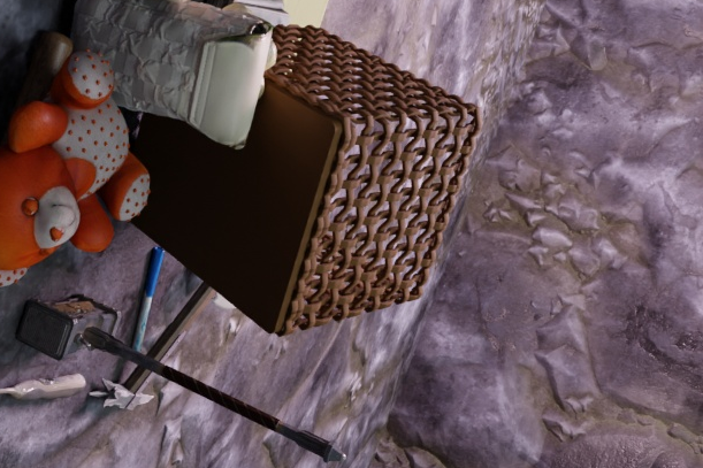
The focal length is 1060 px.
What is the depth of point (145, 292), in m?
1.222
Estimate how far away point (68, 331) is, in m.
0.958
